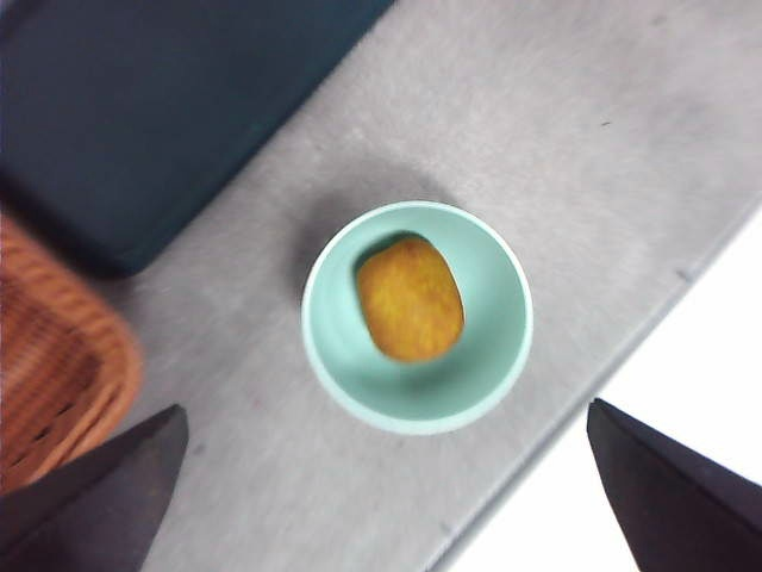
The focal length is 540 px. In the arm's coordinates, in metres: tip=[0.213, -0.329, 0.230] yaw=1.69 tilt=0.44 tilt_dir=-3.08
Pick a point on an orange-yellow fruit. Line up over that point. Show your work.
Orange-yellow fruit: pixel (406, 283)
Where the gripper would land: (384, 363)
Offset right in the picture ≈ 0.012 m
Offset up in the picture ≈ 0.045 m
Picture right, in the arm's axes = (cos(yaw), sin(yaw)) = (cos(1.69), sin(1.69)) = (-0.119, 0.993)
Picture up, in the arm's axes = (-sin(yaw), cos(yaw)) = (-0.993, -0.119)
Move = offset right · picture right + offset up · picture up = 0.012 · (-0.119, 0.993) + 0.045 · (-0.993, -0.119) = (-0.046, 0.007) m
New position = tip + move = (0.213, -0.329) + (-0.046, 0.007) = (0.167, -0.322) m
Distance to move = √((-0.046)² + 0.007²) = 0.047 m
Lined up already (within 0.02 m)? 0.047 ≥ 0.02, so no
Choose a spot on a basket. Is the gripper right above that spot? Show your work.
Basket: pixel (69, 354)
Where the gripper would land: (384, 363)
Offset right in the picture ≈ -0.181 m
Offset up in the picture ≈ 0.008 m
Picture right, in the arm's axes = (cos(yaw), sin(yaw)) = (cos(1.69), sin(1.69)) = (-0.119, 0.993)
Picture up, in the arm's axes = (-sin(yaw), cos(yaw)) = (-0.993, -0.119)
Move = offset right · picture right + offset up · picture up = -0.181 · (-0.119, 0.993) + 0.008 · (-0.993, -0.119) = (0.014, -0.181) m
New position = tip + move = (0.213, -0.329) + (0.014, -0.181) = (0.227, -0.510) m
Distance to move = √(0.014² + (-0.181)²) = 0.182 m
Lined up (within 0.02 m)? 0.182 ≥ 0.02, so no
